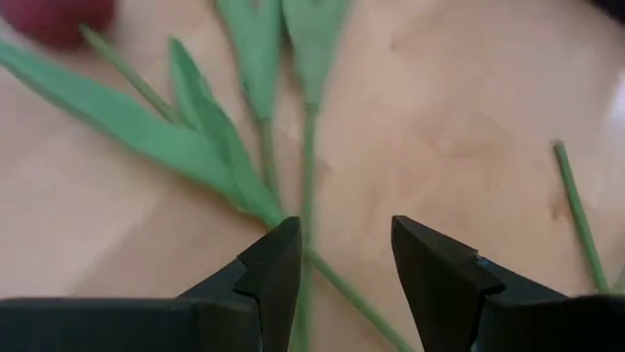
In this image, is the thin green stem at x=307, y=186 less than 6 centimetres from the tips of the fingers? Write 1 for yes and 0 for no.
1
